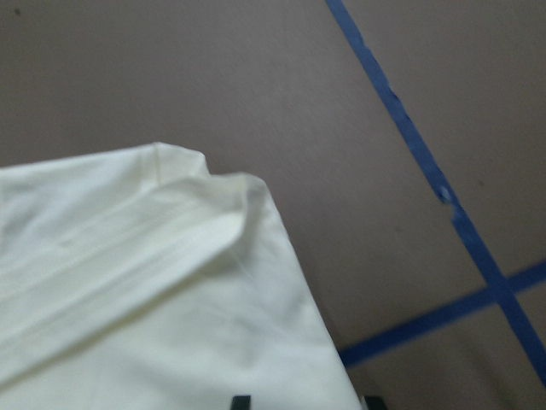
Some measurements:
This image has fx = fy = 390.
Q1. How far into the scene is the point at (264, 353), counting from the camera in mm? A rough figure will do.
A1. Measured from the camera, the point at (264, 353) is 208 millimeters away.

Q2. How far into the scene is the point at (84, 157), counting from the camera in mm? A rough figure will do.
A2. Measured from the camera, the point at (84, 157) is 254 millimeters away.

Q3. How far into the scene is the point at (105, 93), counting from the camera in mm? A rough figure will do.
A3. Measured from the camera, the point at (105, 93) is 268 millimeters away.

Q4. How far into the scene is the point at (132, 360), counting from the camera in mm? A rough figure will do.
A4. Measured from the camera, the point at (132, 360) is 213 millimeters away.

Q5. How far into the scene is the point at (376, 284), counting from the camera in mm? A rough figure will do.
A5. Measured from the camera, the point at (376, 284) is 217 millimeters away.

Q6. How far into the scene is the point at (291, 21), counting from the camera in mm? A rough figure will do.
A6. Measured from the camera, the point at (291, 21) is 269 millimeters away.

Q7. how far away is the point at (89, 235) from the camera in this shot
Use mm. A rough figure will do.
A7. The point at (89, 235) sits 240 millimeters from the camera.

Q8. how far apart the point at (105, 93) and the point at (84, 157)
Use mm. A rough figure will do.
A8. The actual distance between the point at (105, 93) and the point at (84, 157) is close to 48 millimeters.

